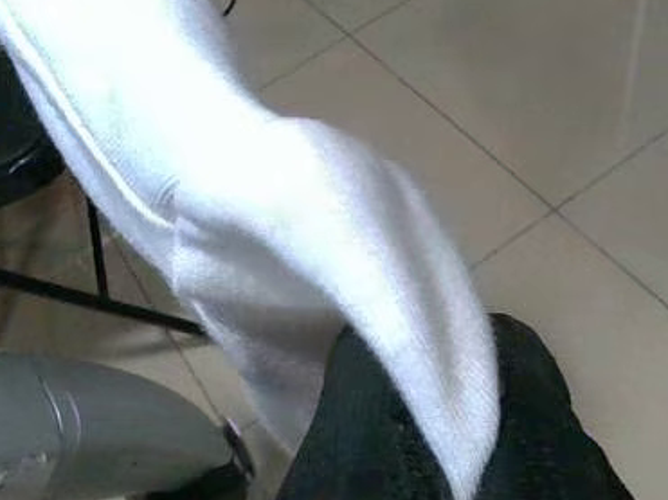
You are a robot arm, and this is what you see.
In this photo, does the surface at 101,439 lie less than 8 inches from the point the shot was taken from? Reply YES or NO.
NO
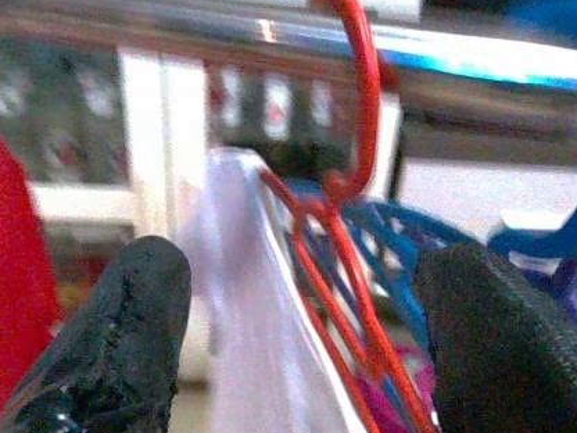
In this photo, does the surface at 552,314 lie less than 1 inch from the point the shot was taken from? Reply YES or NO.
NO
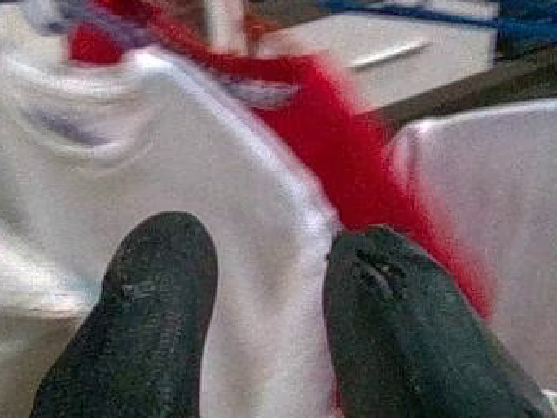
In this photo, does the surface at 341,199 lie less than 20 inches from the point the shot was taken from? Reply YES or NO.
YES
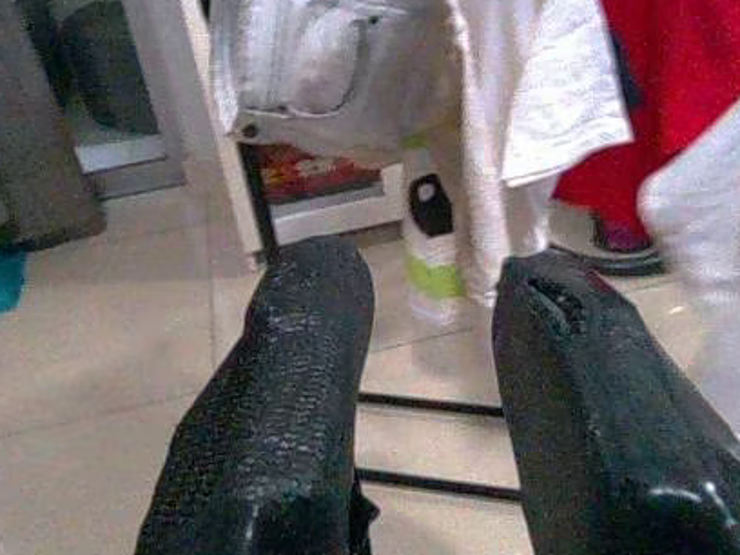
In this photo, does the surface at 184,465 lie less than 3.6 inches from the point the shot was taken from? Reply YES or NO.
YES
